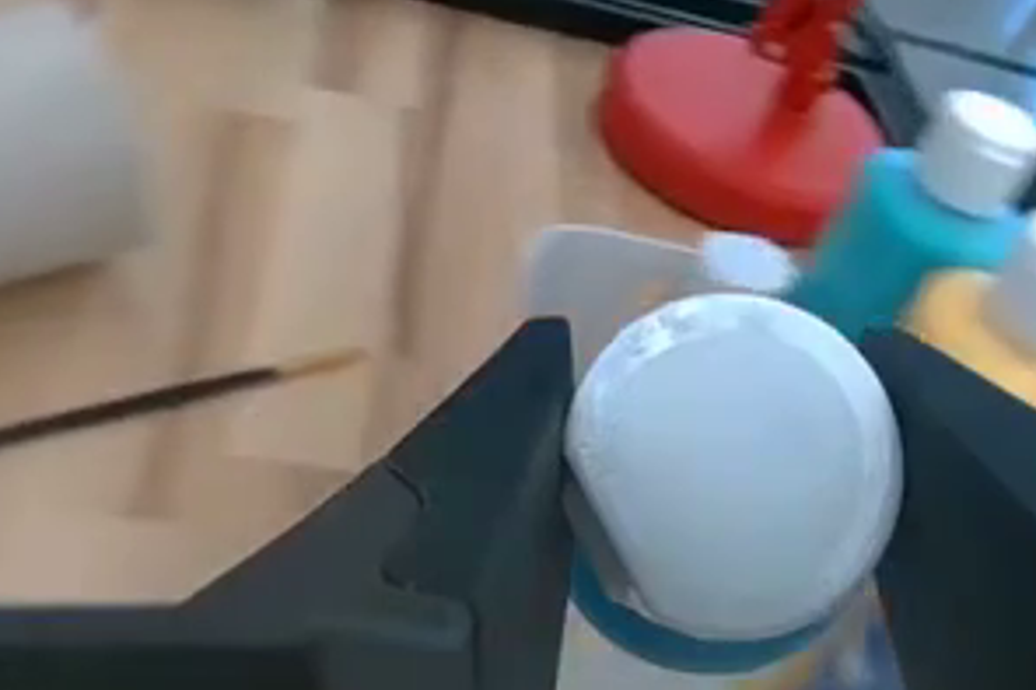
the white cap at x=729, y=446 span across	2.5 centimeters
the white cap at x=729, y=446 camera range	8.7 centimeters
